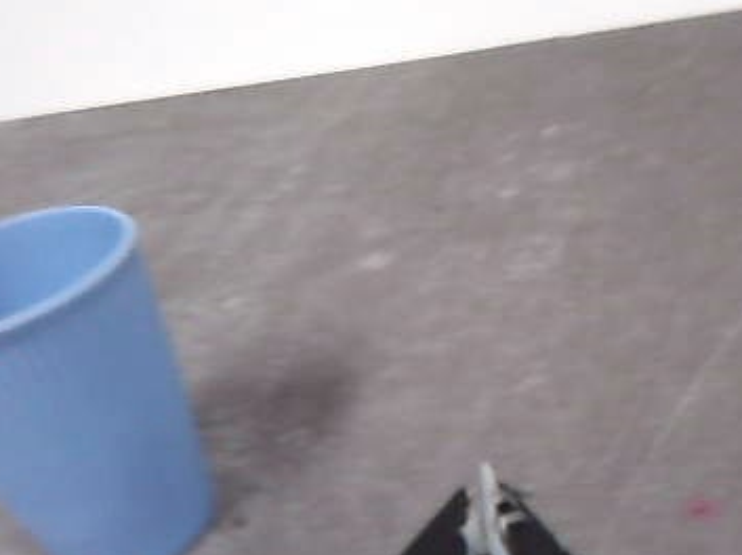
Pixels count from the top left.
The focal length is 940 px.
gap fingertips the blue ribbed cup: 179 mm
